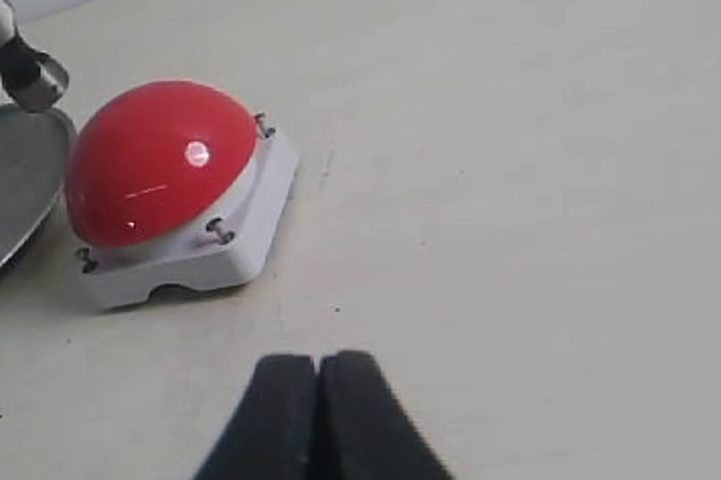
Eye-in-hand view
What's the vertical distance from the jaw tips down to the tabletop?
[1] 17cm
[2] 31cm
[1]
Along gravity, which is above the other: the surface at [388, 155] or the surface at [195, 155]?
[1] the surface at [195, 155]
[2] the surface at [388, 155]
[1]
